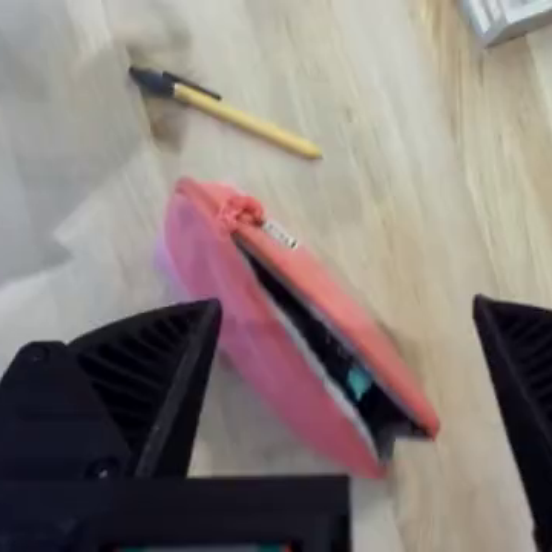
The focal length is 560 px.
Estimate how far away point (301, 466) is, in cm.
41.1
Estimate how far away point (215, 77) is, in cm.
41.3
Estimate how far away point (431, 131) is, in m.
0.45
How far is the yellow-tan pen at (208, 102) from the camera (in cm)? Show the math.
Actual size ~ 14.2 cm
Edge pixels: (131, 70), (319, 149)
Apparent size = sqrt((319 - 131)**2 + (149 - 70)**2) = 204 px
Distance from the camera = focal length * actual size / apparent size = 560 * 14.2 / 204 = 39.0 cm
